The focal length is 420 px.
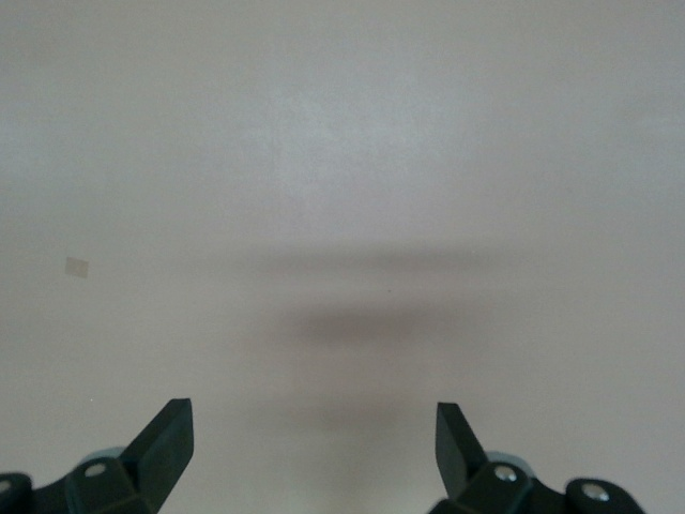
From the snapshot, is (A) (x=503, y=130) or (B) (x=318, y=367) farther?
(B) (x=318, y=367)

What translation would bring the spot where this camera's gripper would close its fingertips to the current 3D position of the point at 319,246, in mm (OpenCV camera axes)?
(-23, -75, 378)

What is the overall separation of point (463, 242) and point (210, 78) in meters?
0.38

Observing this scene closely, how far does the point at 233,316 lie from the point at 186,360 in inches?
3.71

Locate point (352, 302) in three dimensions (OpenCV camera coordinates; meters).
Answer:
(0.010, 0.058, 0.553)

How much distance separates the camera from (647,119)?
50.9 cm

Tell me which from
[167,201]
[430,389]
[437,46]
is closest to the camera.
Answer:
[437,46]

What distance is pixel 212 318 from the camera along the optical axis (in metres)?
0.56

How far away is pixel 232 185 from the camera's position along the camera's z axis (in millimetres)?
532

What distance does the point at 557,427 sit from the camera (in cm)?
58.0

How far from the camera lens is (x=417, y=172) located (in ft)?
1.72

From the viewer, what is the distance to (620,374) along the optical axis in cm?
56.5

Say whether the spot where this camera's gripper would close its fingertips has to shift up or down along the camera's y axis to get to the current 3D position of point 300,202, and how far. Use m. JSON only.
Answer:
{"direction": "up", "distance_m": 0.131}

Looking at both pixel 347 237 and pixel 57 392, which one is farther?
pixel 57 392

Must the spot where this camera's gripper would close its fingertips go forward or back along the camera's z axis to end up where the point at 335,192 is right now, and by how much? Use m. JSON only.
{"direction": "forward", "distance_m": 0.367}

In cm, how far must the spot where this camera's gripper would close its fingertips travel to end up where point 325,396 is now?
43.4

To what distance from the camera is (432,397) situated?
575 millimetres

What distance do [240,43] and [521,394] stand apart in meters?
0.59

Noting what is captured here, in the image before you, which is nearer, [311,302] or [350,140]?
[350,140]

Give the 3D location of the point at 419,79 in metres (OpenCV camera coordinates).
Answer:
(0.091, -0.219, 0.506)

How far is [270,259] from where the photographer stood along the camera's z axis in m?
0.55

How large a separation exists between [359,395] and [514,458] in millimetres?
243

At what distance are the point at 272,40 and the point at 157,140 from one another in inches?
7.51

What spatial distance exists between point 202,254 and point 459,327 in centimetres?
35.6

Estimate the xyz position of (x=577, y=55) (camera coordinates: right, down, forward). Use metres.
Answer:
(0.282, -0.247, 0.498)

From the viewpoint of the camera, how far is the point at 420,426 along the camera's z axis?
58.2cm

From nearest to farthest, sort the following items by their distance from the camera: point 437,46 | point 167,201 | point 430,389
point 437,46, point 167,201, point 430,389
